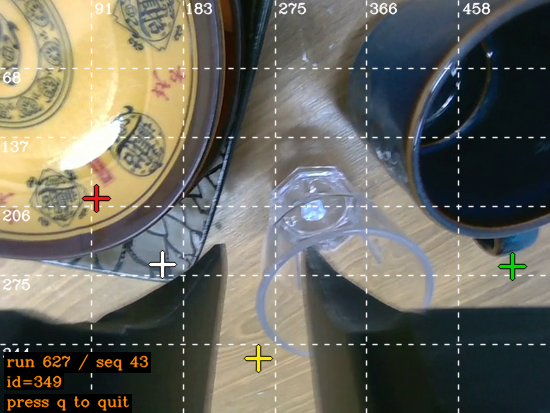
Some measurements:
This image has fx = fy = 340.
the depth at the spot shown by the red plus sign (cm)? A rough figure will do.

13 cm

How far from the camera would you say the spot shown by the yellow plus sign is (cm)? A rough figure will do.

24 cm

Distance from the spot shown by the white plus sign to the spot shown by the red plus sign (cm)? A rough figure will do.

5 cm

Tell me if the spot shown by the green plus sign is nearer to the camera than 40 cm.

Yep

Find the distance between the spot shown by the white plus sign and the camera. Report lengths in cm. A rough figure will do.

16 cm

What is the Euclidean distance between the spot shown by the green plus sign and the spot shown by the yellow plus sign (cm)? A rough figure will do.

18 cm

